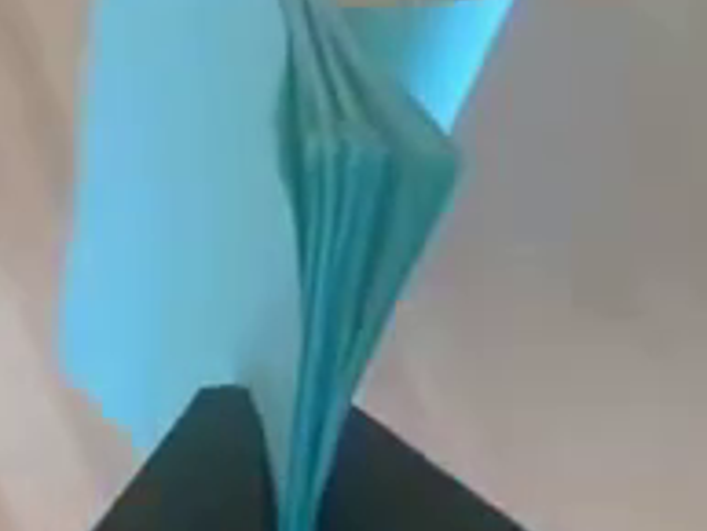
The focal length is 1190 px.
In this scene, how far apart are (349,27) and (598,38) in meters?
0.040

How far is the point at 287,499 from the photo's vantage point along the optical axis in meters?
0.085

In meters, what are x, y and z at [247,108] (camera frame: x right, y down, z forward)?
(-0.010, -0.015, 0.111)

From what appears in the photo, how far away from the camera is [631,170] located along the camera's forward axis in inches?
5.38

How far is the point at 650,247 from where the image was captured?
0.453 ft

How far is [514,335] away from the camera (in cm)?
14.6

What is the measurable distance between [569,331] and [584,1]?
3.7cm

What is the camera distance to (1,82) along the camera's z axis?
0.545 feet

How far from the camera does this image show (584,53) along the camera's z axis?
0.136 m

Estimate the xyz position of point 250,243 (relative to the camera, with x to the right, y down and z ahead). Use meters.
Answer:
(-0.010, -0.002, 0.110)

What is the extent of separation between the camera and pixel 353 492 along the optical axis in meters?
0.082

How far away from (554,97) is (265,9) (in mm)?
43

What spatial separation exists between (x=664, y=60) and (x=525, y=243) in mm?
26

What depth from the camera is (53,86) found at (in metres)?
0.163

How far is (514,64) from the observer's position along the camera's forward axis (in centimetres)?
13.8

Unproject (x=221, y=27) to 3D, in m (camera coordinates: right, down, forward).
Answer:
(-0.013, -0.023, 0.114)

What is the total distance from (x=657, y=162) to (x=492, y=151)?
0.018m
